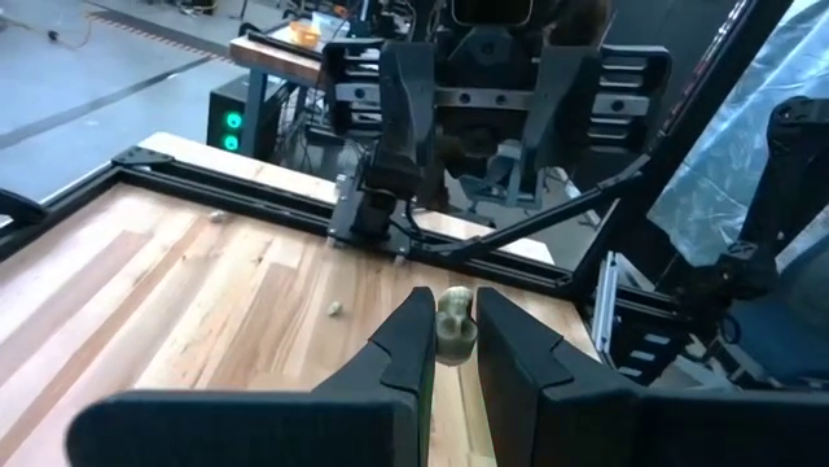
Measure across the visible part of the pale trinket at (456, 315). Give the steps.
Actual size ≈ 2.2 cm
Opposite edges: (456, 286), (456, 365)
Size in the image = 365 − 286 = 79 px
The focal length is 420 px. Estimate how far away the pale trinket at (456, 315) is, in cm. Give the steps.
Distance from the camera = focal length × actual size / size in the image = 420 × 2.2 / 79 = 11.7 cm
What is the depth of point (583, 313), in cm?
69.3
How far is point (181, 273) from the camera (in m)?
0.49
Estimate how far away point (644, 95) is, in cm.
22.1
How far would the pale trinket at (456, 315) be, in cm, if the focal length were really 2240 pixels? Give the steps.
Distance from the camera = focal length × actual size / size in the image = 2240 × 2.2 / 79 = 62.4 cm
